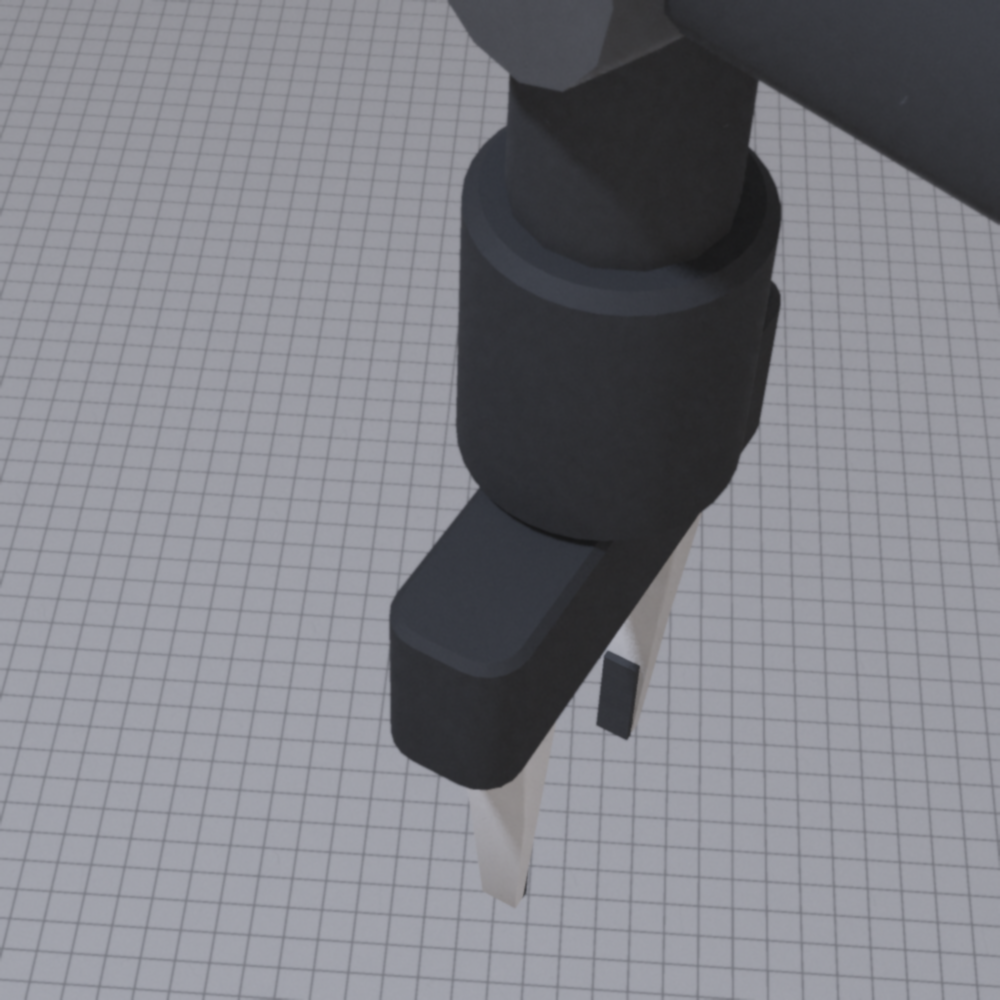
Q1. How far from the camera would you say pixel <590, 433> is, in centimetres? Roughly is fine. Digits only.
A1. 41

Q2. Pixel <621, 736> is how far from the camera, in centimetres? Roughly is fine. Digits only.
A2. 58

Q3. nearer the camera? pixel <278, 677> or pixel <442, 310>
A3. pixel <278, 677>

